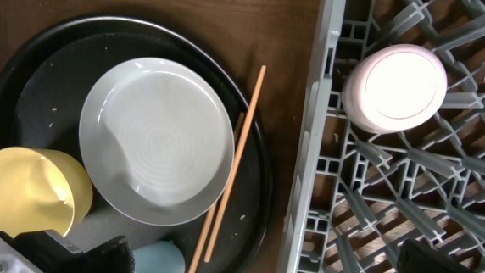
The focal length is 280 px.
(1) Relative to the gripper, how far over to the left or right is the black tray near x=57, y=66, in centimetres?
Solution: 24.4 left
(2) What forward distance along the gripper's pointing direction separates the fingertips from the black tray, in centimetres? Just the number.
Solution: 26.3
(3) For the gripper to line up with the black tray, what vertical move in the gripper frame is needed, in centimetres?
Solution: 2.9 up
